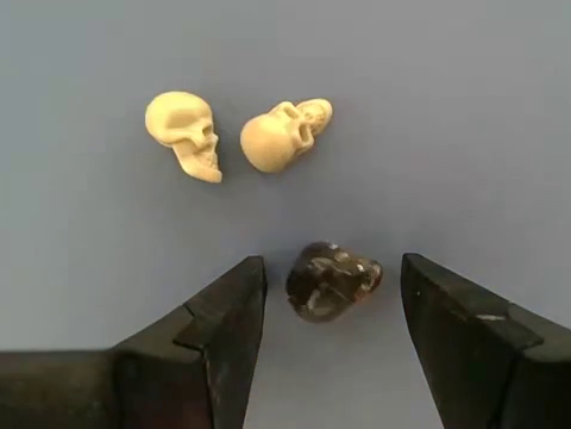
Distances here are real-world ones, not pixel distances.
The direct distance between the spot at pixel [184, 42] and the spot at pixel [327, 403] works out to 4 inches.
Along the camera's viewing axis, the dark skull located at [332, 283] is 4 inches out.
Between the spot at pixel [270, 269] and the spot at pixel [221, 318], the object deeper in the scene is the spot at pixel [270, 269].
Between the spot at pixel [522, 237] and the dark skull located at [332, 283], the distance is 2 inches.
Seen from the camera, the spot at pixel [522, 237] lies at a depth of 4 inches.
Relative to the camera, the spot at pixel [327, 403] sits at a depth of 4 inches.
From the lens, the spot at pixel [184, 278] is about 4 inches away.
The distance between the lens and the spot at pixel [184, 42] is 4 inches.
